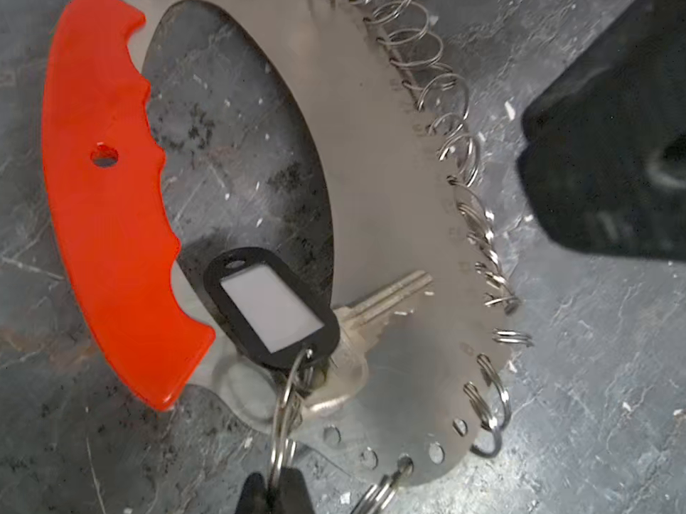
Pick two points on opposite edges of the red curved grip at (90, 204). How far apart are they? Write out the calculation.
True size ≈ 3.1 cm
Edge pixels: (51, 213), (160, 189)
Apparent size = √((160 - 51)² + (213 - 189)²) = 112 px
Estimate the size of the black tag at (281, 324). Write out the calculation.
True size ≈ 4.2 cm
Edge pixels: (214, 260), (320, 361)
Apparent size = √((320 - 214)² + (361 - 260)²) = 146 px
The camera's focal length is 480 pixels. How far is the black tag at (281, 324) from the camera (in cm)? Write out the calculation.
Distance = focal length · true size / apparent size = 480 · 4.2 / 146 = 13.8 cm
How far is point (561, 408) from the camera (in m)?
0.160
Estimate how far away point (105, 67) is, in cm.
15.3
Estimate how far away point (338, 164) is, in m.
0.165
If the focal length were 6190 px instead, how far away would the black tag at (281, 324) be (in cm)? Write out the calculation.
Distance = focal length · true size / apparent size = 6190 · 4.2 / 146 = 178.1 cm
